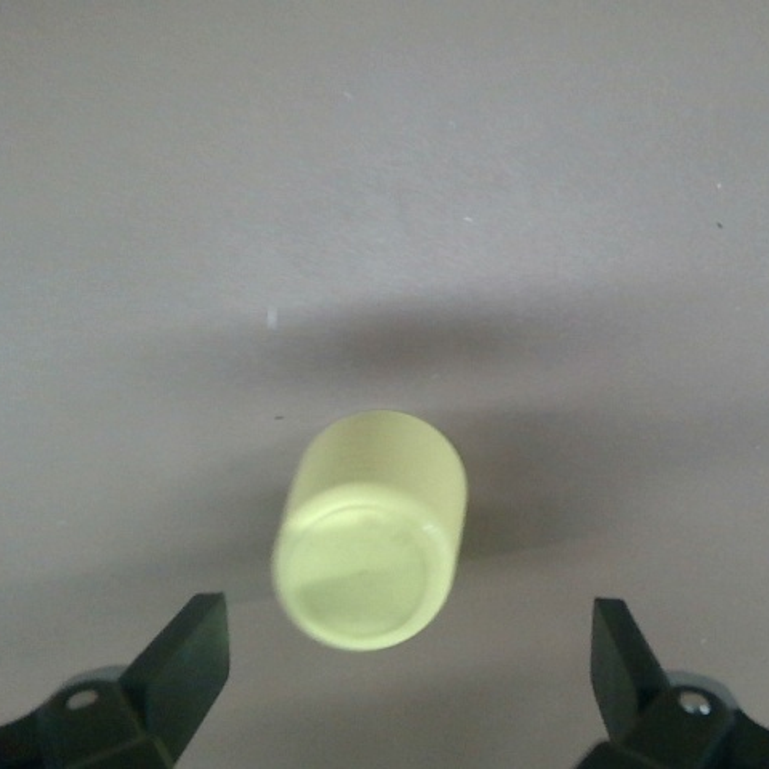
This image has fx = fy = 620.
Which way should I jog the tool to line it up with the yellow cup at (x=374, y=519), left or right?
Left.
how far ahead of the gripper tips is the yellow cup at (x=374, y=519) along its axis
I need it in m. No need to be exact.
0.03 metres.
